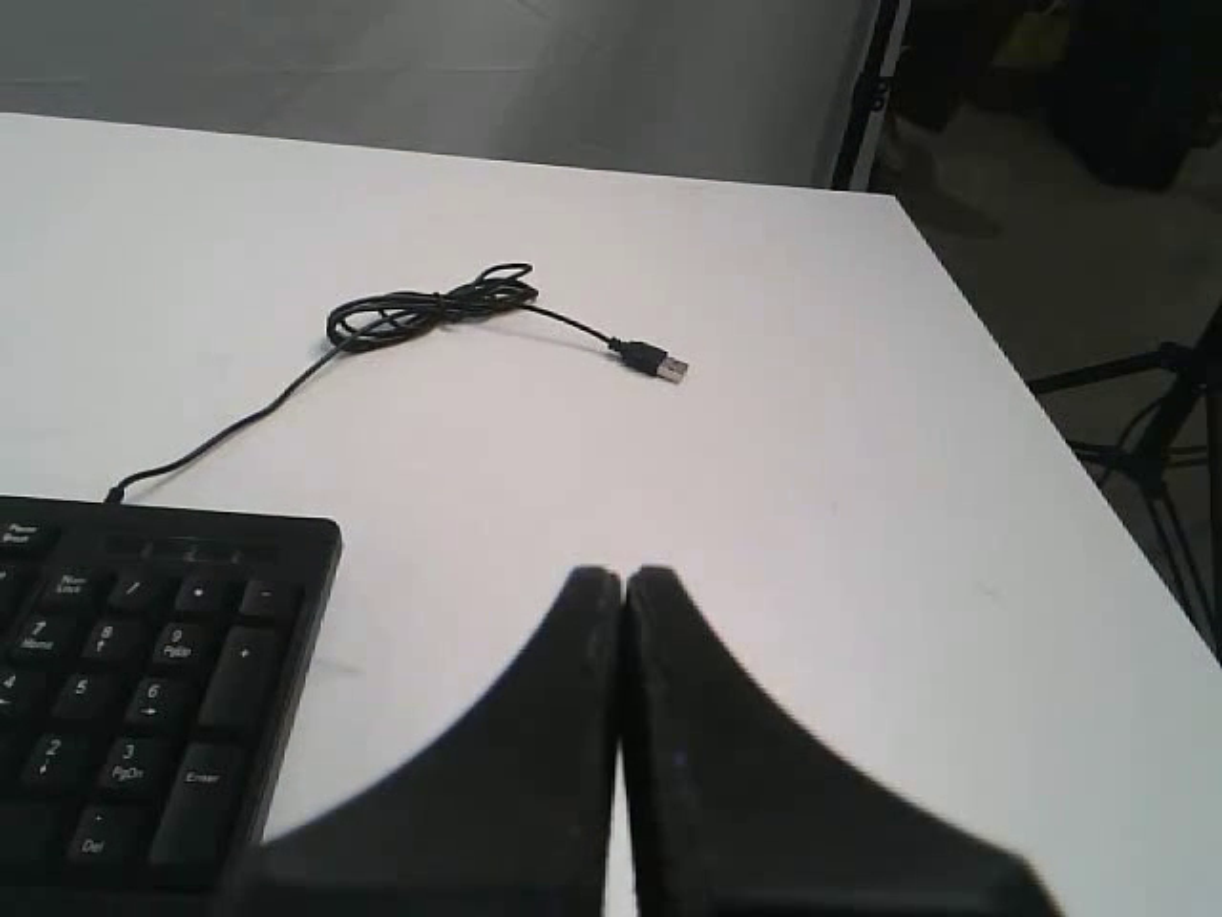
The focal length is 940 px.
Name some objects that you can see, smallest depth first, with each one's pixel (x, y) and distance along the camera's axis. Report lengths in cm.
- black keyboard: [153, 661], 26.7 cm
- black tripod: [1142, 451], 130.9 cm

